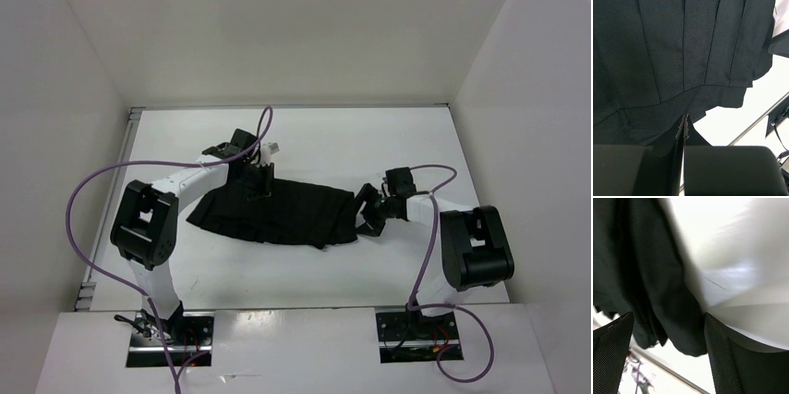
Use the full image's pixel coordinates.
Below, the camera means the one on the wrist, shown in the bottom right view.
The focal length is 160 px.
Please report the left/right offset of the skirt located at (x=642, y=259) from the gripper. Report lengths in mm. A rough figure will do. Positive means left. +19
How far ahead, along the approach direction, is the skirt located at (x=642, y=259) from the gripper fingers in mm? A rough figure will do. 20
